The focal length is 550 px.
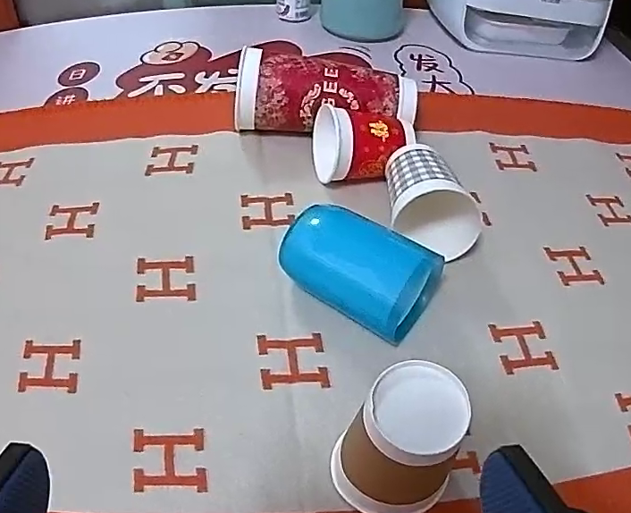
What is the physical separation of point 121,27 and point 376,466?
744 millimetres

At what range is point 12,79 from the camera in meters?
0.650

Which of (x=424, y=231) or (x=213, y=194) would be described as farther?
(x=213, y=194)

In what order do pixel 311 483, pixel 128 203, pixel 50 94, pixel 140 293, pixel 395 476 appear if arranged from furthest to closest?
1. pixel 50 94
2. pixel 128 203
3. pixel 140 293
4. pixel 311 483
5. pixel 395 476

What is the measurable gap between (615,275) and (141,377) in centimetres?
42.0

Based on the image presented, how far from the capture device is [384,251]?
37.6cm

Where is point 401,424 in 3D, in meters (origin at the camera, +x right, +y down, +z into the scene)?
(0.045, 0.084, 0.266)

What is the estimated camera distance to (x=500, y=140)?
1.925 feet

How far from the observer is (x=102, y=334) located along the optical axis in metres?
0.385

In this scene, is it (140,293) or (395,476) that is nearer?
(395,476)

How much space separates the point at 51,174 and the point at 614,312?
550 mm

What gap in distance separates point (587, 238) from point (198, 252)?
0.365 meters

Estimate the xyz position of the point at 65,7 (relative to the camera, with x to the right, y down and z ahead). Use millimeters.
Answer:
(-417, -441, 812)

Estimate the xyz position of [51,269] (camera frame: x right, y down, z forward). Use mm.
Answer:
(-220, 8, 424)

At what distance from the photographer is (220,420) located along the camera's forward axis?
347 mm

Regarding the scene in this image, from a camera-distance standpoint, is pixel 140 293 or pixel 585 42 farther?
pixel 585 42

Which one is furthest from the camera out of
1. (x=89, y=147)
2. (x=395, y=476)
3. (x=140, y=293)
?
(x=89, y=147)

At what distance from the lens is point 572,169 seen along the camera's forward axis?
56.4cm

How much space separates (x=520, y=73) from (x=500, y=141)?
0.657 ft

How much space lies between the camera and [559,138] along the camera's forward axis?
605 mm

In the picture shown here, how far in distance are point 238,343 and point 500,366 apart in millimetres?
196

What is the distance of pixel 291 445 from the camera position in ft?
1.113

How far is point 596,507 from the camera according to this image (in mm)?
315
